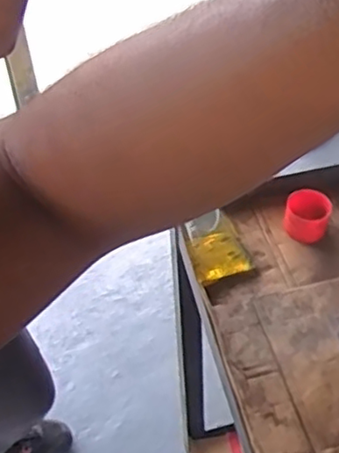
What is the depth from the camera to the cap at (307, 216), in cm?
94.2
